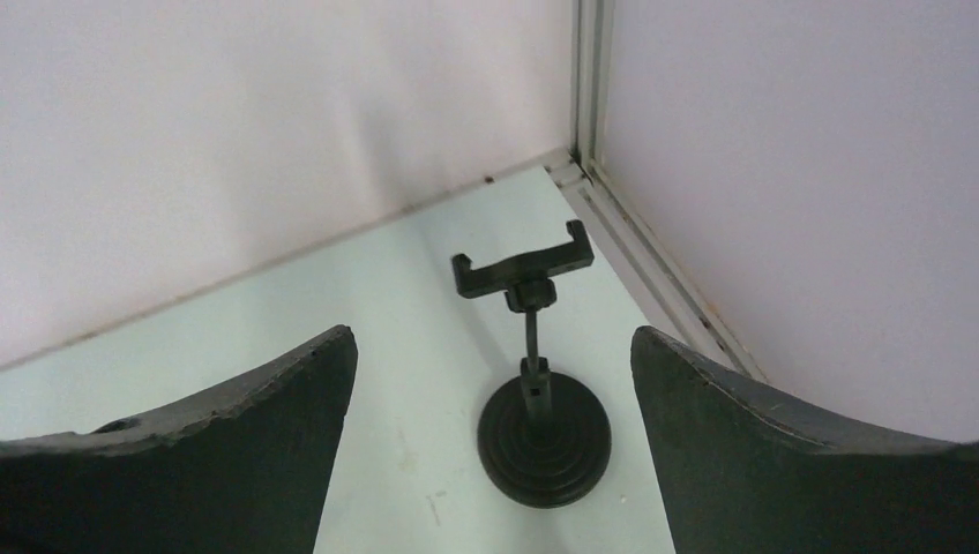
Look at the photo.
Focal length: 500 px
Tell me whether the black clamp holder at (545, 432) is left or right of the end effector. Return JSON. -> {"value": "right"}
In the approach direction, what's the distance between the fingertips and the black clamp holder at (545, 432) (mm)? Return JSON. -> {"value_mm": 74}
